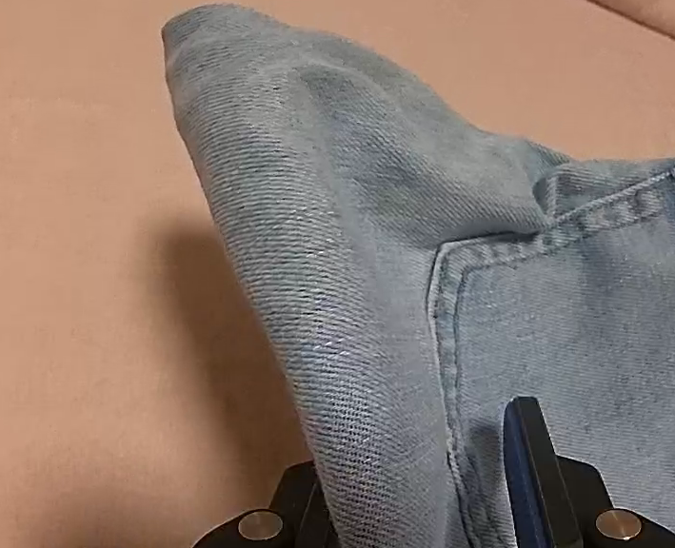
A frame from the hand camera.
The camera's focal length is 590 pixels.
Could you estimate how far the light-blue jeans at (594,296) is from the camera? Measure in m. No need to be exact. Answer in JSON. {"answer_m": 0.14}
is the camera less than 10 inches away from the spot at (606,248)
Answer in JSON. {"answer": true}
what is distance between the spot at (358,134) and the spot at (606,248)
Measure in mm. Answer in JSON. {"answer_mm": 72}
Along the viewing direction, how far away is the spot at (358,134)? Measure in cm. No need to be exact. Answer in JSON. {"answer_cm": 13}
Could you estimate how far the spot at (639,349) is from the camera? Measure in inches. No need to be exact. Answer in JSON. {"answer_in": 5}
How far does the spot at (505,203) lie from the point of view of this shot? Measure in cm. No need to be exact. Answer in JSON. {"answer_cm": 14}
